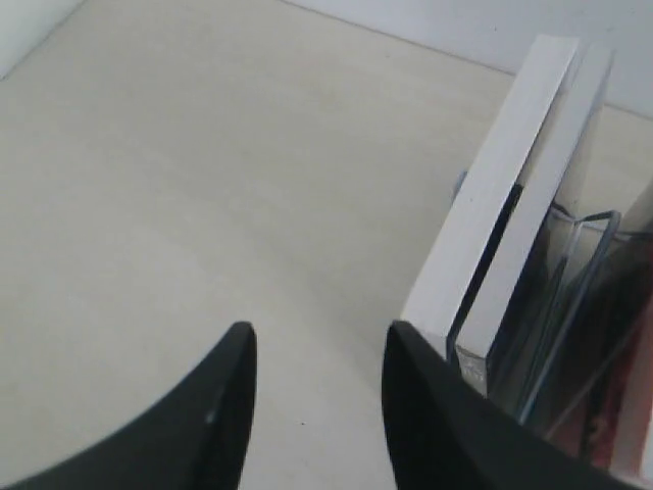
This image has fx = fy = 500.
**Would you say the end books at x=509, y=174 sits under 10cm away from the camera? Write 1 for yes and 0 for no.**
0

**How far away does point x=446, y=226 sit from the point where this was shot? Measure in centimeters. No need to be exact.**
19cm

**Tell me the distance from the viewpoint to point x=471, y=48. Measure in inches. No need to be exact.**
19in

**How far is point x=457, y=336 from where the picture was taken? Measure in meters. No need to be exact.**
0.17m

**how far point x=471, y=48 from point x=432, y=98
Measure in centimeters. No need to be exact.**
6cm

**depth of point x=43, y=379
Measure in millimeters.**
435mm

